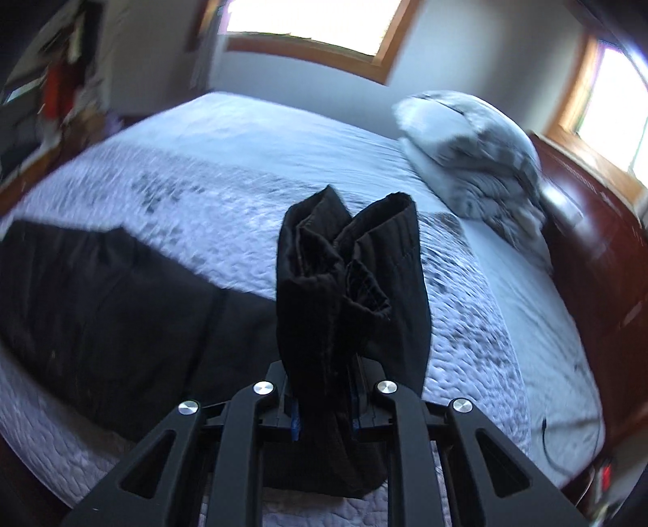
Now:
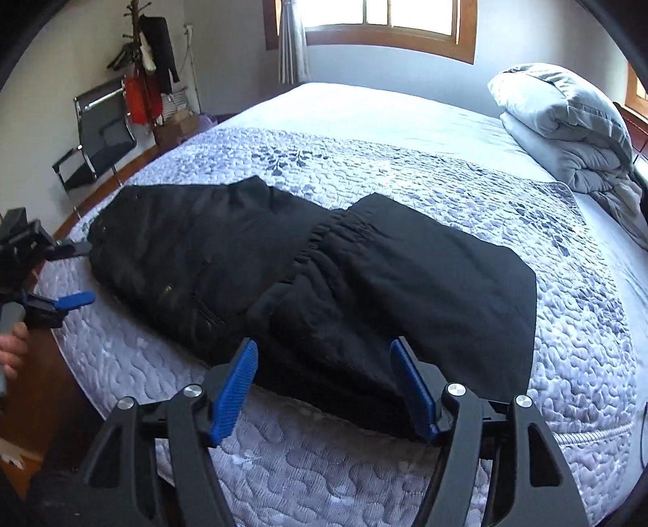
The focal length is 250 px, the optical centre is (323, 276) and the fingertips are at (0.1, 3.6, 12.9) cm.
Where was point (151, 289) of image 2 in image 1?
[40, 353]
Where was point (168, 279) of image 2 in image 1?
[52, 343]
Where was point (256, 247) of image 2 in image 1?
[119, 314]
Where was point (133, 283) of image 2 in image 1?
[25, 345]
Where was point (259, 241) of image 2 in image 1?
[121, 305]
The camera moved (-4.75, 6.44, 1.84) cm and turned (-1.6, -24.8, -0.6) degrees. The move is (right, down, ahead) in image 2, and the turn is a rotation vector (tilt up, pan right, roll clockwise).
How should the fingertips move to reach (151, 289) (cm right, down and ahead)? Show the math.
Match in image 1: (40, 353)
Lens distortion: too large to triangulate
Estimated depth ≈ 23.7 cm
Right of the camera ≈ -19.8 cm
Down from the camera ≈ 1.5 cm
Offset = (right, down, depth) - fingertips = (-19.8, 1.5, 23.7) - (0.1, 3.6, 12.9) = (-19.9, -2.1, 10.8) cm
Would closing now pinch that exact spot? no
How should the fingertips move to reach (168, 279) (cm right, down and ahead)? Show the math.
Match in image 1: (52, 343)
Lens distortion: too large to triangulate
Estimated depth ≈ 24.2 cm
Right of the camera ≈ -17.5 cm
Down from the camera ≈ 0.3 cm
Offset = (right, down, depth) - fingertips = (-17.5, 0.3, 24.2) - (0.1, 3.6, 12.9) = (-17.6, -3.3, 11.3) cm
Would closing now pinch that exact spot? no
